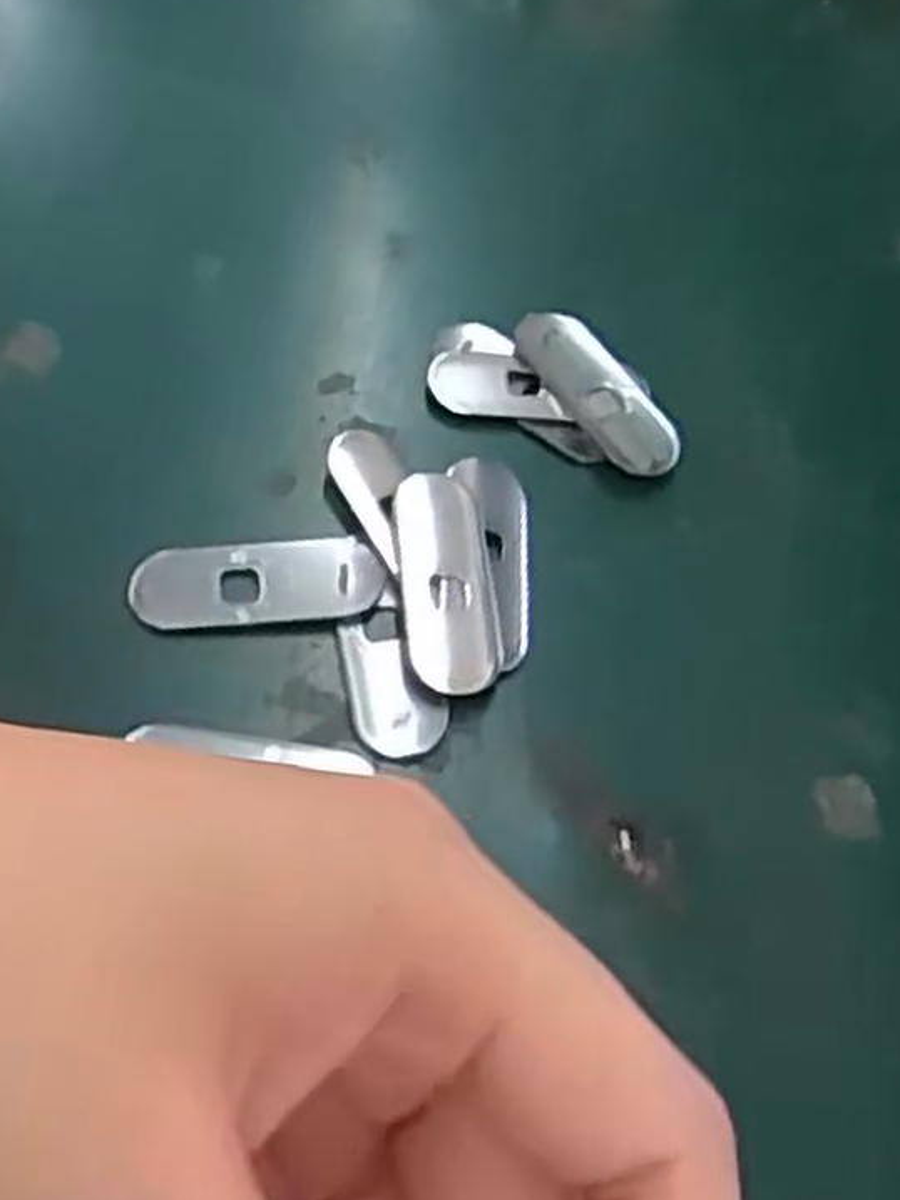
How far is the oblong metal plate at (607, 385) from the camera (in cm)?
30.4
